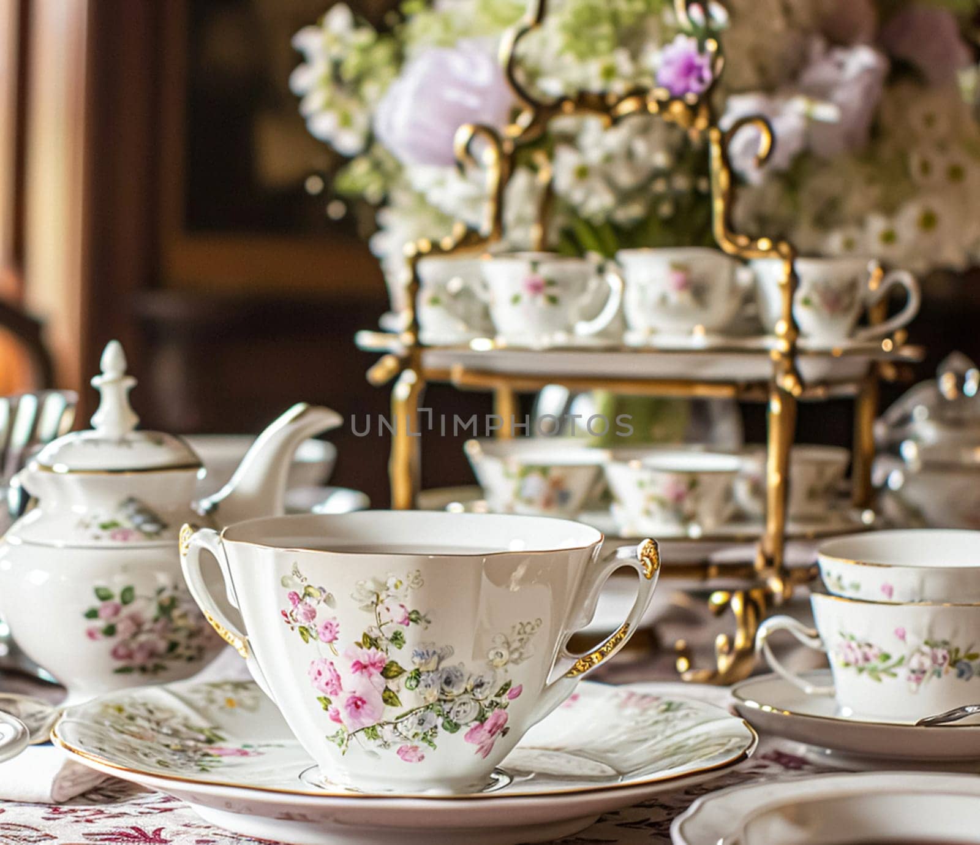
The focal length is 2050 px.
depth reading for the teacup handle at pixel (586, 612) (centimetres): 60
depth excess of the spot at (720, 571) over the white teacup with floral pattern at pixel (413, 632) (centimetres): 30
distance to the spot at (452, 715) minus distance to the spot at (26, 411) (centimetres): -28
